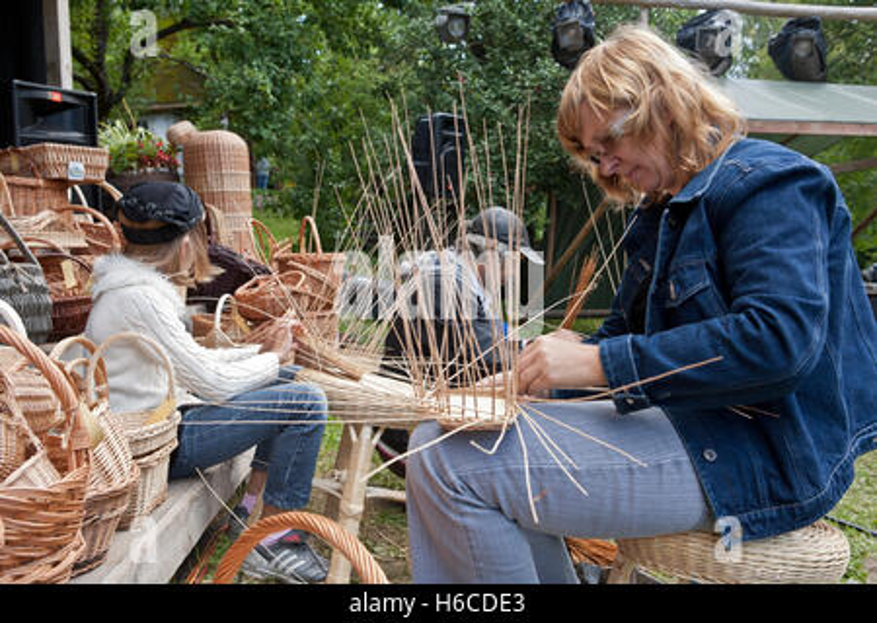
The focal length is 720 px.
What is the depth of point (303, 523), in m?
1.067
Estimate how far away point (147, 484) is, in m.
1.546
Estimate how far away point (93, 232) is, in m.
3.217
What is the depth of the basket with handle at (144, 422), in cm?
153.9
